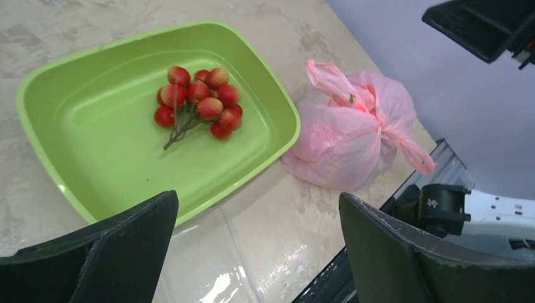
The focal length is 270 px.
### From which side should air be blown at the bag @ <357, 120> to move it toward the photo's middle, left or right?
right

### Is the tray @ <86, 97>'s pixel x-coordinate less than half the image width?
yes

